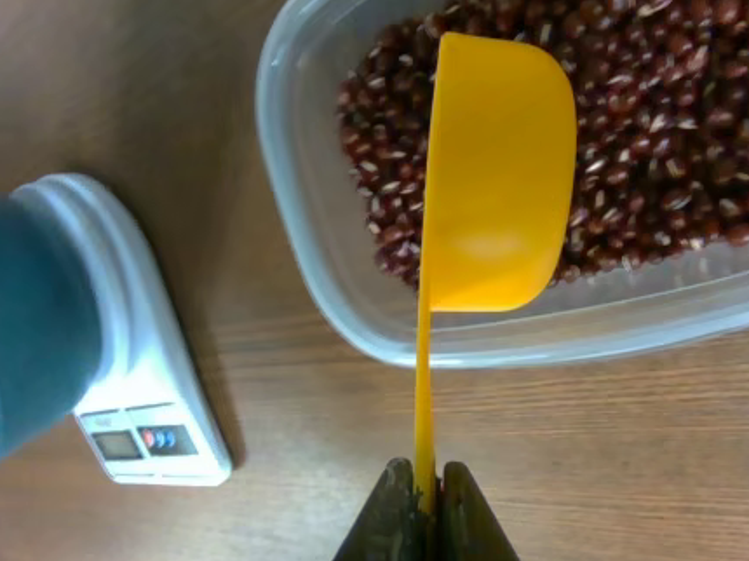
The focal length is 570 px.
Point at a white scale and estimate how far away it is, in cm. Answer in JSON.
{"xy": [145, 415], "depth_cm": 37.6}
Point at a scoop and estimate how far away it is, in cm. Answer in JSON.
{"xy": [500, 166], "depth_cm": 12.0}
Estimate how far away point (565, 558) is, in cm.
24.7
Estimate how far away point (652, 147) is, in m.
0.16
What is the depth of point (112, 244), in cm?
33.8
